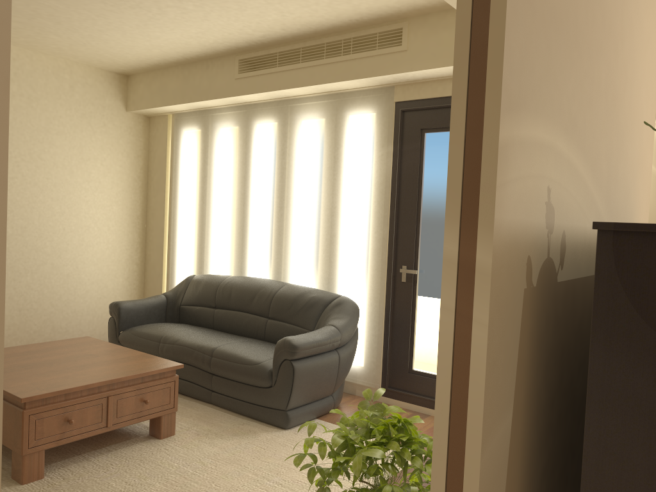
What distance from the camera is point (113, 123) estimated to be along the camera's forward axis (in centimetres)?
626

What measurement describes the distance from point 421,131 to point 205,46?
2.14 meters

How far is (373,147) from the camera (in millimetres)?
4720

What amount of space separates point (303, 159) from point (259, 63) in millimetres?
944

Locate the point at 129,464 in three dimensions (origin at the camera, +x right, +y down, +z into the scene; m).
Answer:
(-1.16, 1.27, 3.31)

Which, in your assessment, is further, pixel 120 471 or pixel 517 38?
pixel 120 471

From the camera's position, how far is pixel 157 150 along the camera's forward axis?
6.52 m

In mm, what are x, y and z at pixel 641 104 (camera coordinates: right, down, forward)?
(1323, -596, 2396)

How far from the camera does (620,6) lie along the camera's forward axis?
1.96m

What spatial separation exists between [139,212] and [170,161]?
0.73 m

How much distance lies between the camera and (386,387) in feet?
15.3

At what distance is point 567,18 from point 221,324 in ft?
13.9

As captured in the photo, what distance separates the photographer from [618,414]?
1.25 m

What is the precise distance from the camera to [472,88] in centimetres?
119

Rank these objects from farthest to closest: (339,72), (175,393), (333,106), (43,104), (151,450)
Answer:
1. (43,104)
2. (333,106)
3. (339,72)
4. (175,393)
5. (151,450)

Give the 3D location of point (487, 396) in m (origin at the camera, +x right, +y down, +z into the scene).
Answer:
(0.34, 0.32, 1.19)

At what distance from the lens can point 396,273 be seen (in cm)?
464

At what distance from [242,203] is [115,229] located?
169 centimetres

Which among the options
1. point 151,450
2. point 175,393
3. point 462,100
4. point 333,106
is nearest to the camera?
point 462,100

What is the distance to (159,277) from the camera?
21.4 feet

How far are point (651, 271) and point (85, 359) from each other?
352 centimetres

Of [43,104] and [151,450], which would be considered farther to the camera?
[43,104]

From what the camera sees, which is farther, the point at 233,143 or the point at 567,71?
the point at 233,143
